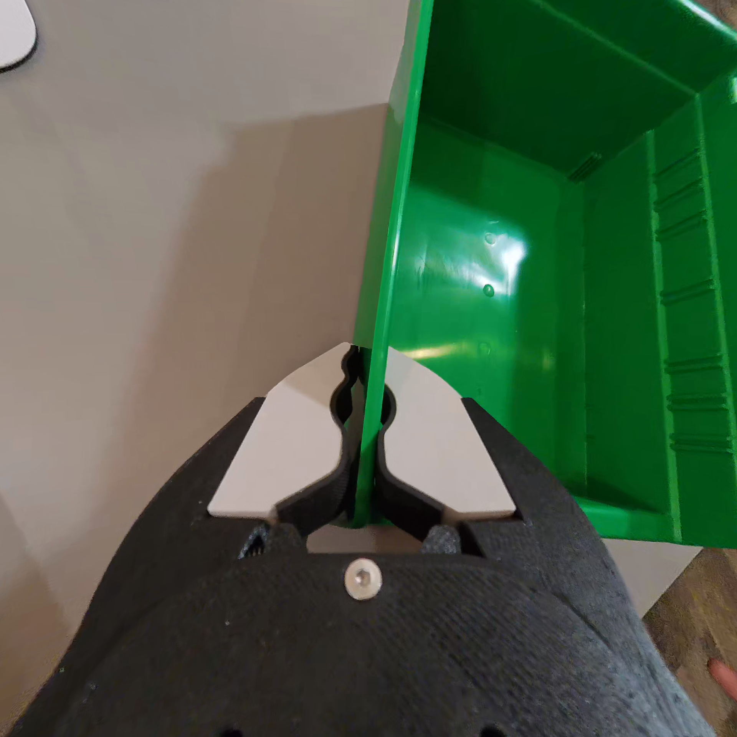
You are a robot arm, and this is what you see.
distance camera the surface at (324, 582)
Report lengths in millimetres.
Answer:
49 millimetres.
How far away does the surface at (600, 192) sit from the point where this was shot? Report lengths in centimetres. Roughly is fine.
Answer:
25 centimetres.
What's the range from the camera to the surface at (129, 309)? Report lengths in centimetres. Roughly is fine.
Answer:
16 centimetres.
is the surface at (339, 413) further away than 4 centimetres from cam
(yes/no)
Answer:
Yes.
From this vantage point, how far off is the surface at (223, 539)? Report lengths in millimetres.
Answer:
59 millimetres.
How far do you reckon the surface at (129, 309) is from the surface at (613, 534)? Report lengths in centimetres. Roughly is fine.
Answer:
28 centimetres.
